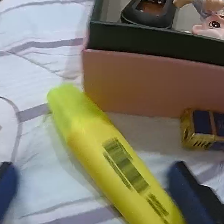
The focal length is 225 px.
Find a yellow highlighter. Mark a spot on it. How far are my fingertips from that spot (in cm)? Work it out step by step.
Where the fingertips would meet: pixel (90, 164), depth ≈ 13.1 cm
Yellow highlighter: pixel (114, 168), depth ≈ 9.8 cm
Forward = object depth − fingertip depth = 9.8 − 13.1 = -3.3 cm
Right of the fingertips ≈ 1.1 cm
Down from the fingertips ≈ -0.6 cm
Total distance = √(forward² + right² + down²) = √((-3.3)² + 1.1² + (-0.6)²) = 3.5 cm
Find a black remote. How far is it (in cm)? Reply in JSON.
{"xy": [152, 0], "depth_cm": 20.1}
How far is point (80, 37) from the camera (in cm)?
17.6
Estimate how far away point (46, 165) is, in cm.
11.2
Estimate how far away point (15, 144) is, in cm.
11.8
